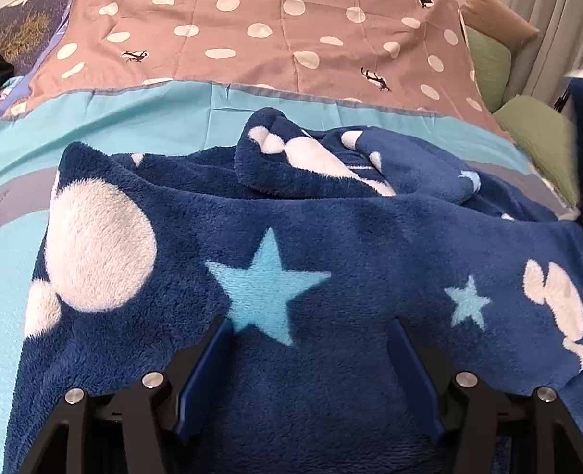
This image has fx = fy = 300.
### What distance separates point 389,227 from the camera? I need it in cm. Just the number.
14.2

### Depth to point 256,422, please. I need it in cm. Just the number.
8.3

### the depth at point 312,302? I need it in cm. Just the number.
11.6

### By how much does the camera's distance to point 252,172 exceed its distance to point 451,311? I need it in cm. Just the number.
5.3

### What is the depth value of point 379,171? I need it in cm. Just the number.
23.2

### Could you estimate how far point 266,303 is from the camera? I need it in cm. Just the number.
11.5

